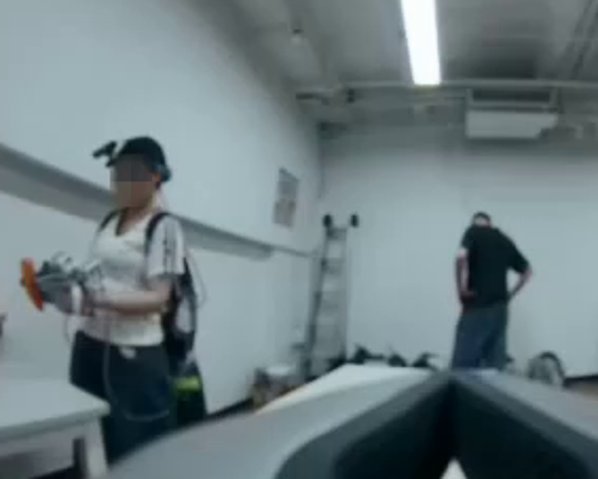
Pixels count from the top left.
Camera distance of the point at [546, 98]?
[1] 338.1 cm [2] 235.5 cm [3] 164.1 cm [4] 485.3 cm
2
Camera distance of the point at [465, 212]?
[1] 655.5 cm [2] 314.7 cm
2
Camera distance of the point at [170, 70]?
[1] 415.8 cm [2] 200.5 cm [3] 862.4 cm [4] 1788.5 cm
2
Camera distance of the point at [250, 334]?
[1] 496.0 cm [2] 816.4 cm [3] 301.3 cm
3
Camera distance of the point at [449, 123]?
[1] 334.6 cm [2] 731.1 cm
1
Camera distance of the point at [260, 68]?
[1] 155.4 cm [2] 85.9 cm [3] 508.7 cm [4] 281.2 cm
4
